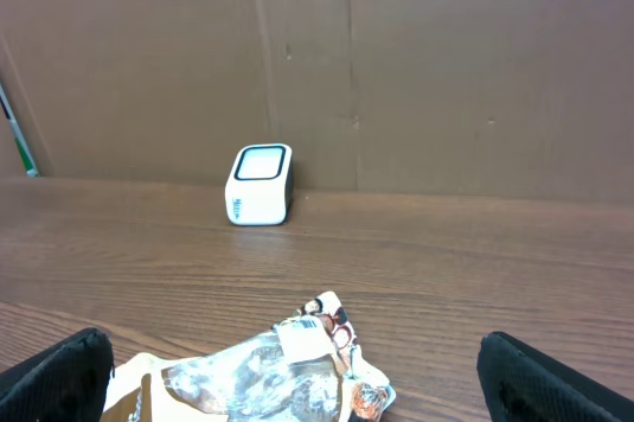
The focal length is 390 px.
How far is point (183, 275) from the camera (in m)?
0.47
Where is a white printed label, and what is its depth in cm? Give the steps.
Pixel: (305, 339)
Opposite edges: (282, 347), (326, 332)
Apparent span = √((326 - 282)² + (347 - 332)²) = 46 px
Physical span ≈ 3.7 cm
Depth = focal length × physical span / apparent span = 390 × 3.7 / 46 = 31.4 cm
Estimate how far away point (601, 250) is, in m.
0.42
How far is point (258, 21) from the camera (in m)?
0.59
